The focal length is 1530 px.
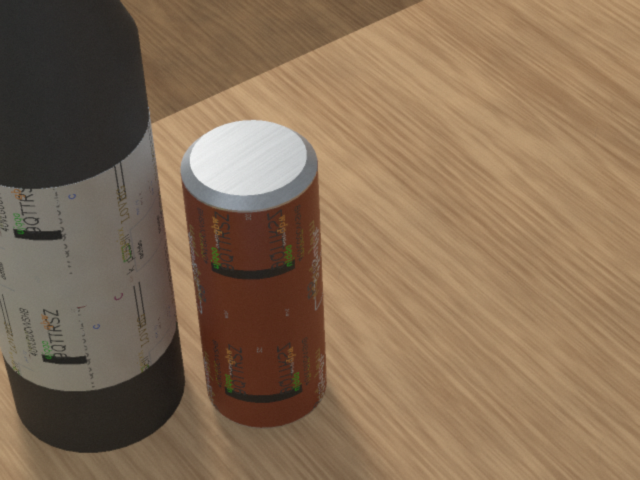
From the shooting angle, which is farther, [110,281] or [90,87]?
[110,281]

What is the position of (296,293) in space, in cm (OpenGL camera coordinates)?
(-0.9, -2.1, -60.8)

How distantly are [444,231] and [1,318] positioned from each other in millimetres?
235

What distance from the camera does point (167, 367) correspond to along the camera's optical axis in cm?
65.0

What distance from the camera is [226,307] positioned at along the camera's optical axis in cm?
60.9

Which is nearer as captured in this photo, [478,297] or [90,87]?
[90,87]

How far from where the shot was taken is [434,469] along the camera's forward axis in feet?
2.108

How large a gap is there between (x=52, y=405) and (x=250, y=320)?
0.312 ft

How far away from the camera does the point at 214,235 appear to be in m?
0.584

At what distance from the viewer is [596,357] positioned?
2.251 ft

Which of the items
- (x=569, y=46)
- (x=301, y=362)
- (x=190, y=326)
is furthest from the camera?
(x=569, y=46)

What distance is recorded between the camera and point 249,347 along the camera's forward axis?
0.622 m

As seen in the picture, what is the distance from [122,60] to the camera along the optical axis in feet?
1.780

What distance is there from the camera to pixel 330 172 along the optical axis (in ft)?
2.576

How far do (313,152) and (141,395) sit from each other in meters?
0.133

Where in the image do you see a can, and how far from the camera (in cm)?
(257, 271), 59.2 cm

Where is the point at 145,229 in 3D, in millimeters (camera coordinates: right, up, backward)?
(-68, 4, -594)

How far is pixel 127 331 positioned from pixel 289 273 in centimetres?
7.1
